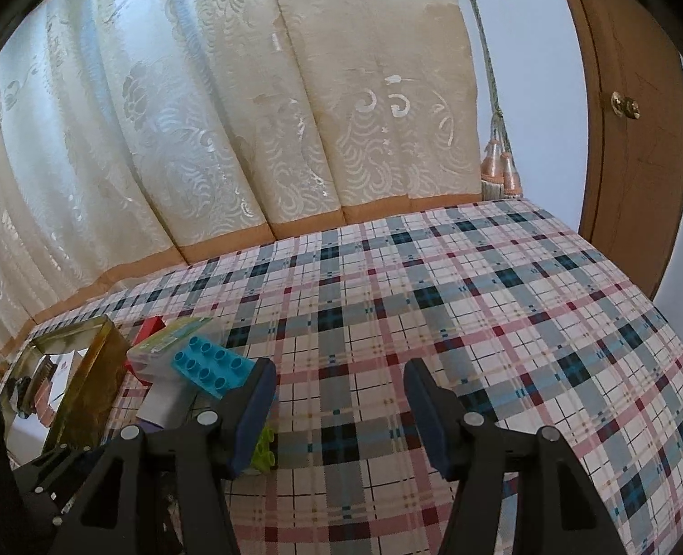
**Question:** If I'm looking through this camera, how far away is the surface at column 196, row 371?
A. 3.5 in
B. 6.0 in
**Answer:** B.

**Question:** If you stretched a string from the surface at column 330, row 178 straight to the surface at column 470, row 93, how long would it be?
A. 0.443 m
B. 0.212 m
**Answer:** B.

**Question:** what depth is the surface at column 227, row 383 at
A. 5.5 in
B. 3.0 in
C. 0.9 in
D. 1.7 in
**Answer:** A.

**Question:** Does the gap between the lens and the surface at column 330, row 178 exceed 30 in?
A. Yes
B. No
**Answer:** B.

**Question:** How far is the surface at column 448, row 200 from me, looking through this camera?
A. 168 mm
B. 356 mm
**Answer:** B.

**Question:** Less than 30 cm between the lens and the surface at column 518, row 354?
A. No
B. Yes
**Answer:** B.

